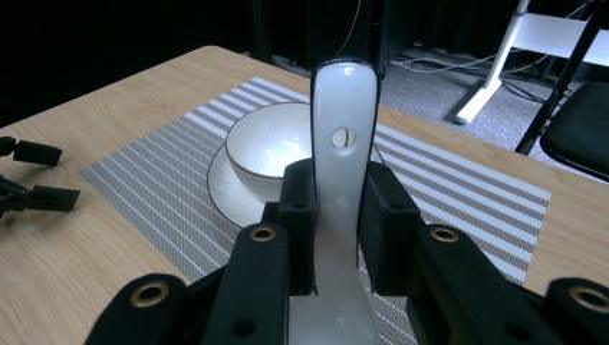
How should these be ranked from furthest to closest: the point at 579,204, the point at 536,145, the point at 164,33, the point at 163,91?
the point at 536,145 → the point at 164,33 → the point at 163,91 → the point at 579,204

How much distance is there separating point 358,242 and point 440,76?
1967 mm

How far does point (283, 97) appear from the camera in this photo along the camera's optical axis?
0.487 meters

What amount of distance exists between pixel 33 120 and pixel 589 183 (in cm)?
73.3

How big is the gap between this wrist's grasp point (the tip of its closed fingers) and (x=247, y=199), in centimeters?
22.2

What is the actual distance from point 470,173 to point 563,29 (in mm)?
1466

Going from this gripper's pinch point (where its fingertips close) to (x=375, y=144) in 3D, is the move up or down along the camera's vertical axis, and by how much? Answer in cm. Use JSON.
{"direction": "up", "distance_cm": 4.2}

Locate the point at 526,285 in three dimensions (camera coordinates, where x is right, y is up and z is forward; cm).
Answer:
(18.4, -9.4, 25.7)

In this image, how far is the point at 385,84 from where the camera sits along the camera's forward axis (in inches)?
69.37

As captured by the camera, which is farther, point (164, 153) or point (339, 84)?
point (164, 153)

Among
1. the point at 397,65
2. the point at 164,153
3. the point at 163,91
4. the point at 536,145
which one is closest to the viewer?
the point at 164,153

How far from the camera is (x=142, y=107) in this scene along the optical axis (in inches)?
18.83

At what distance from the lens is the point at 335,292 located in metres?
0.093

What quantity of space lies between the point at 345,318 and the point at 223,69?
54.7cm

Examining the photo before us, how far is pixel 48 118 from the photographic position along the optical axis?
1.526 ft

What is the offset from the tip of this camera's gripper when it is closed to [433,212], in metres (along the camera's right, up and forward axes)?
(0.121, -0.034, 0.202)

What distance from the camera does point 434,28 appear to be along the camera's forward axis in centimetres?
197.9

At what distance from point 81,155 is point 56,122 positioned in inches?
4.37

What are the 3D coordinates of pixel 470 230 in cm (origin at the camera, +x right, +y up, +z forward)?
(15.9, -5.6, 29.7)

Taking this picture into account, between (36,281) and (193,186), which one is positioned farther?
(193,186)

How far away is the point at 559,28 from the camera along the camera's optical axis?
4.361 feet

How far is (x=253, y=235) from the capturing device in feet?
0.234

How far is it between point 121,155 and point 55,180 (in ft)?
0.246

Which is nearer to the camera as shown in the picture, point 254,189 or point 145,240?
point 254,189

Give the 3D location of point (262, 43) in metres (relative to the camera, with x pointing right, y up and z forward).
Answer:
(-0.186, 0.569, 1.383)

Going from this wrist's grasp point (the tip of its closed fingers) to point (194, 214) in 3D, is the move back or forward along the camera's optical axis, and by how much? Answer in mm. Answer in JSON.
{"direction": "forward", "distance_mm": 209}

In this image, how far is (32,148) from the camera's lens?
0.357m
